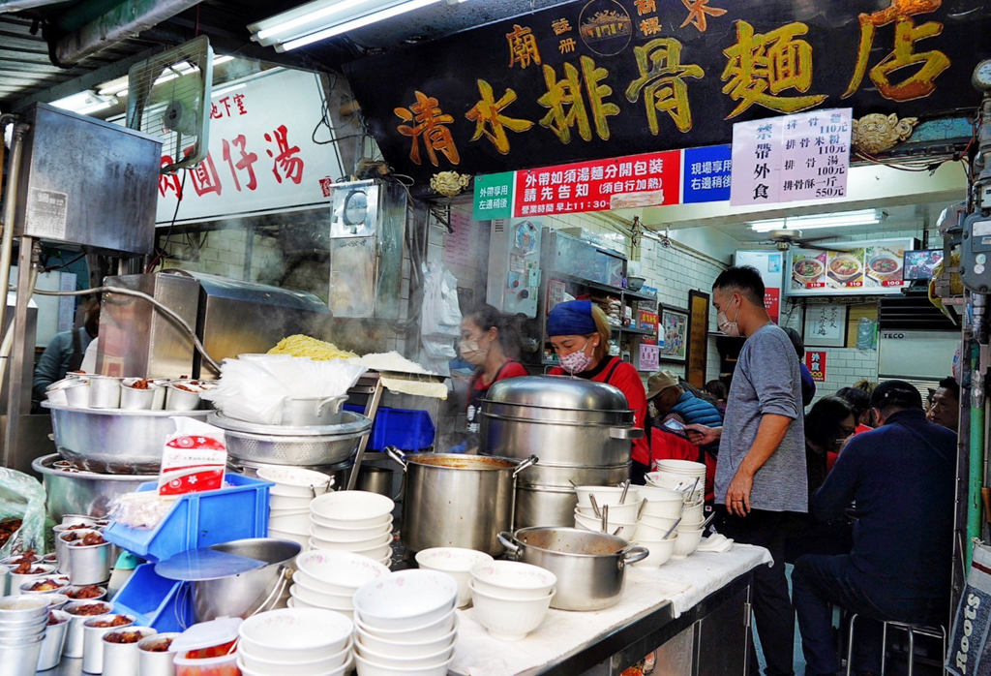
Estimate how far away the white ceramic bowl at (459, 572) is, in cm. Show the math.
Edge pixels: (415, 559), (470, 587)
Actual size ~ 17.6 cm
Size in pixels = sqrt((470 - 415)**2 + (587 - 559)**2) = 62 px
Focal length ~ 660 px
Depth = focal length * actual size / size in pixels = 660 * 17.6 / 62 = 187.4 cm
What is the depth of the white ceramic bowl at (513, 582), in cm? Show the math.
Edge pixels: (470, 575), (555, 584)
Actual size ~ 22.4 cm
Size in pixels = sqrt((555 - 470)**2 + (584 - 575)**2) = 85 px
Depth = focal length * actual size / size in pixels = 660 * 22.4 / 85 = 173.9 cm
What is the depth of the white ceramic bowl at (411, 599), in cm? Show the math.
Edge pixels: (353, 605), (457, 593)
Actual size ~ 23.5 cm
Size in pixels = sqrt((457 - 353)**2 + (605 - 593)**2) = 105 px
Depth = focal length * actual size / size in pixels = 660 * 23.5 / 105 = 147.7 cm
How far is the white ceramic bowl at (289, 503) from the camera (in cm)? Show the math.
Edge pixels: (269, 502), (309, 504)
Actual size ~ 11.1 cm
Size in pixels = sqrt((309 - 269)**2 + (504 - 502)**2) = 40 px
Depth = focal length * actual size / size in pixels = 660 * 11.1 / 40 = 183.2 cm
